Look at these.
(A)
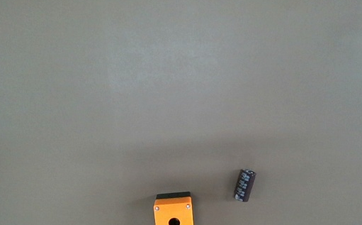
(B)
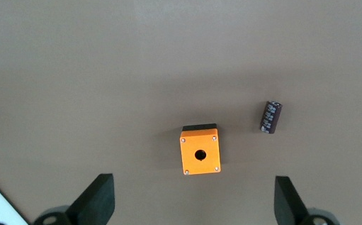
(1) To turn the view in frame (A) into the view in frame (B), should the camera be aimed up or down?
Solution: Down.
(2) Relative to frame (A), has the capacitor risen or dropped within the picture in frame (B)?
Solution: Risen.
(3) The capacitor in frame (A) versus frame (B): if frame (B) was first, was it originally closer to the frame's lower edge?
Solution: No.
